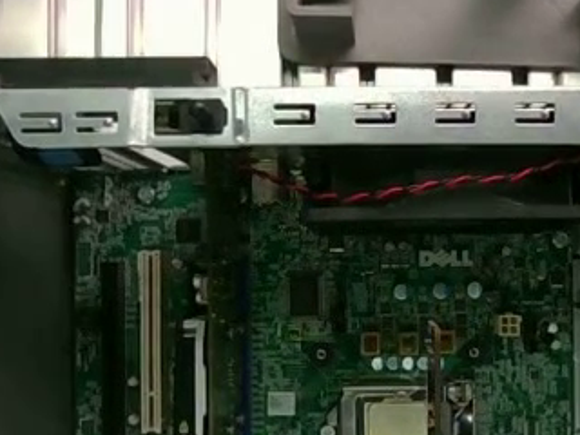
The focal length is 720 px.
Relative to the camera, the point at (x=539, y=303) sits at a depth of 34.0 centimetres.
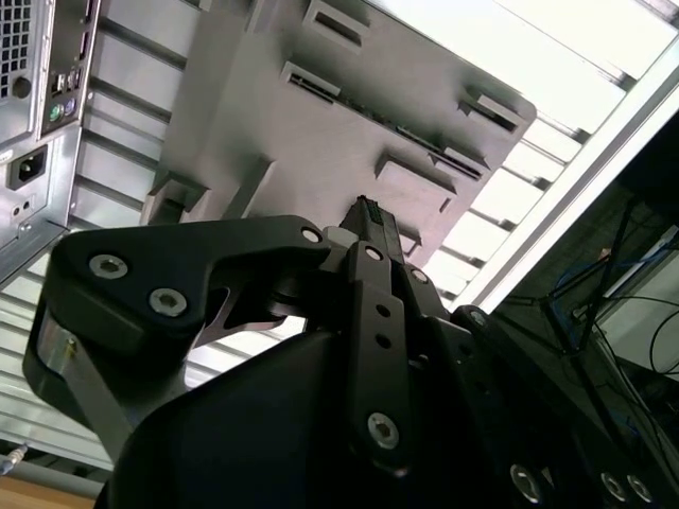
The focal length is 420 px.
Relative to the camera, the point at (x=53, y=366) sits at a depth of 7.9 centimetres.
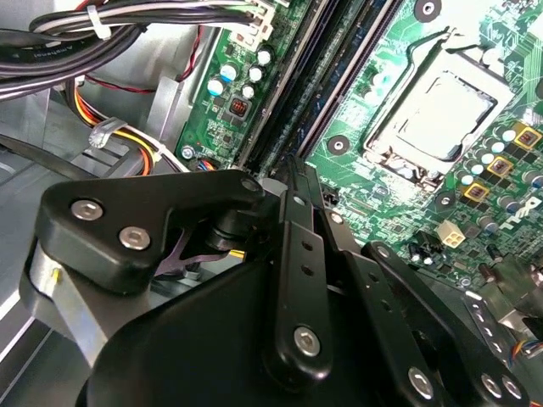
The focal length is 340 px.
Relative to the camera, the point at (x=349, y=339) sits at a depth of 7.9 centimetres.
